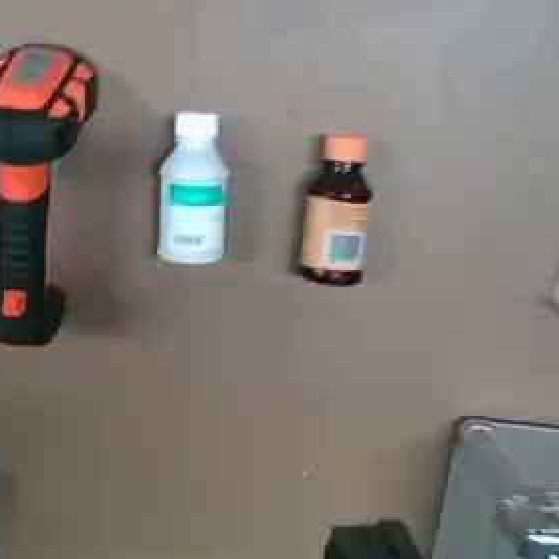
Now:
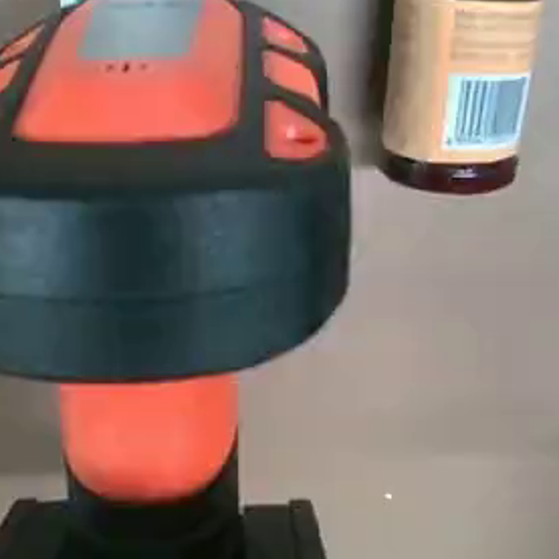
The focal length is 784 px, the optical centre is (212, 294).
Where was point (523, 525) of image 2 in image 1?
[385, 503]
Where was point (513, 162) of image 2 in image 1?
[359, 274]
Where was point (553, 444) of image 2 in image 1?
[400, 448]
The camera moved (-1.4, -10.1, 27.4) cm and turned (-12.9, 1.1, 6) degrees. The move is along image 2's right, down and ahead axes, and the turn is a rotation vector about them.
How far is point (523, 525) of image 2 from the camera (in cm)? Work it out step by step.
In image 1: (385, 503)
Lens distortion: small
Without the rotation = (385, 503) rotated by (12.9, -1.1, -6) degrees = (375, 304)
Shift in y = 304 - 525 = -221 px
Pixels from centre = 304 - 294 = 10 px
Depth = (focal length * move down - pixels from centre * move ahead) / shift = (784 * (-10.1) - 10 * 27.4) / (-221) = (-7918.4 - 274) / (-221) = -8192.4 / (-221) = 37.1 cm
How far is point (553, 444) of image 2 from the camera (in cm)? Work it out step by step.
In image 1: (400, 448)
Lens distortion: small
Without the rotation = (400, 448) rotated by (12.9, -1.1, -6) degrees = (387, 250)
Shift in y = 250 - 444 = -194 px
Pixels from centre = 250 - 294 = -44 px
Depth = (focal length * move down - pixels from centre * move ahead) / shift = (784 * (-10.1) - (-44) * 27.4) / (-194) = (-7918.4 - (-1205.6)) / (-194) = -6712.8 / (-194) = 34.6 cm
